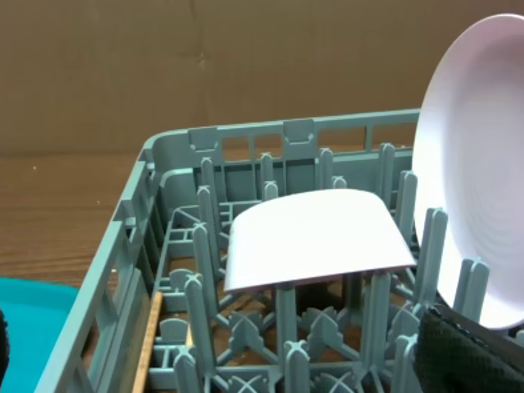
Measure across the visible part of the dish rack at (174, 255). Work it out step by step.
True size ≈ 22.8 cm
Edge pixels: (93, 259), (439, 259)
Size in pixels = 439 − 93 = 346 px
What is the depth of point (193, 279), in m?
0.245
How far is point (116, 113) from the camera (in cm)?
64.9
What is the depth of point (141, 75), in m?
0.616
